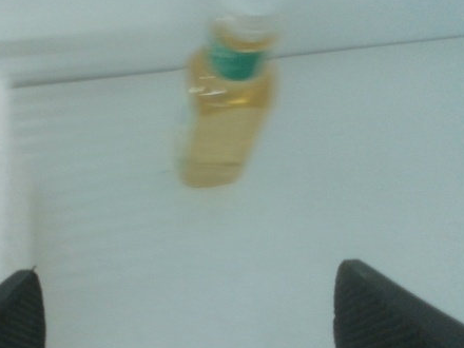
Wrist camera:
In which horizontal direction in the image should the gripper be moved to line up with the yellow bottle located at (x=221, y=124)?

Right.

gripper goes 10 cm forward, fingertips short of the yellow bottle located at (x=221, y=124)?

Yes.

